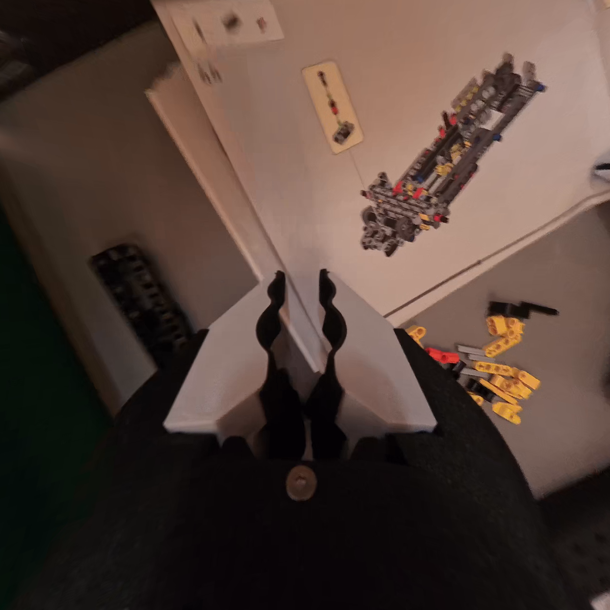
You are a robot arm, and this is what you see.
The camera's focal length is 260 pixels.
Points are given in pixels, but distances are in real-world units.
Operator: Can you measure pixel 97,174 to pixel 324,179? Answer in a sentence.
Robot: That's roughly 12.9 cm.
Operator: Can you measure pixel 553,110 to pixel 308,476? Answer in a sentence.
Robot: That's roughly 26.2 cm.
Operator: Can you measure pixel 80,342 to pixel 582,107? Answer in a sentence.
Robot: That's roughly 36.1 cm.
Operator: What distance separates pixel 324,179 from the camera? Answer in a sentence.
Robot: I'd say 16.0 cm.
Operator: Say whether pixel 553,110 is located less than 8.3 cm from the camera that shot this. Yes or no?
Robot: No
